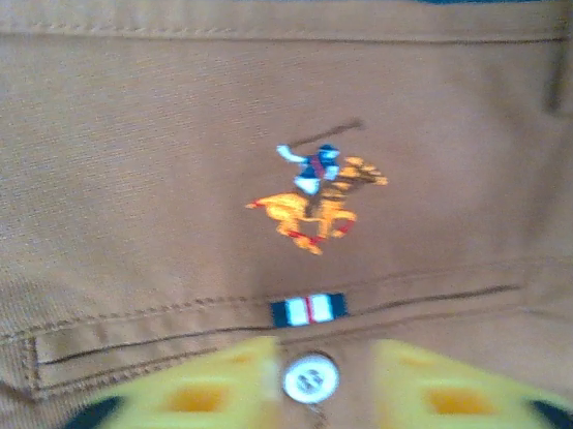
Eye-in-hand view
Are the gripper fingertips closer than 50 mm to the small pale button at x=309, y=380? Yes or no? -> yes
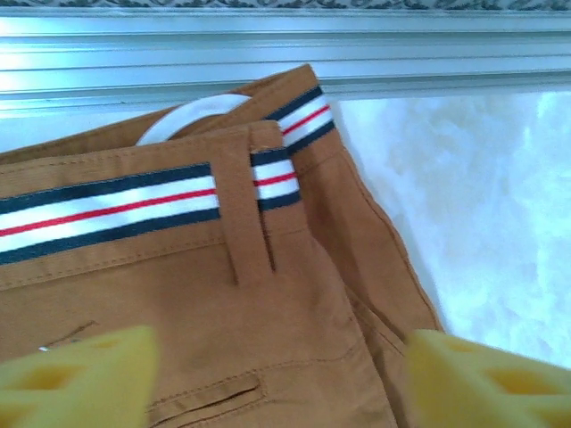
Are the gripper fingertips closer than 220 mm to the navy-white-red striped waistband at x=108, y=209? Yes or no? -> yes
